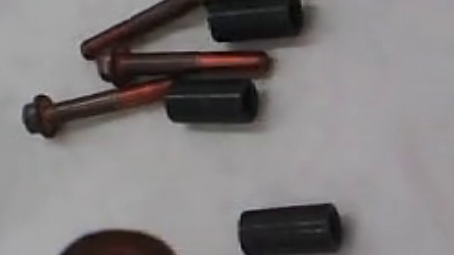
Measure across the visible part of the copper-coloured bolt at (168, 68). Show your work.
True size ≈ 7.4 cm
Edge pixels: (98, 68), (269, 68)
Size in the image = 269 − 98 = 171 px
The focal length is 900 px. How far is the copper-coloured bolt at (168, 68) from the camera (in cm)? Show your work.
Depth = focal length × true size ÷ size in the image = 900 × 7.4 ÷ 171 = 38.9 cm
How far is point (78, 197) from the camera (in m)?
0.392
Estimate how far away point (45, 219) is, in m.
0.399
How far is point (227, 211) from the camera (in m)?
0.353
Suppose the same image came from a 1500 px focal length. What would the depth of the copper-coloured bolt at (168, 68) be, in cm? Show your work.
Depth = focal length × true size ÷ size in the image = 1500 × 7.4 ÷ 171 = 64.9 cm
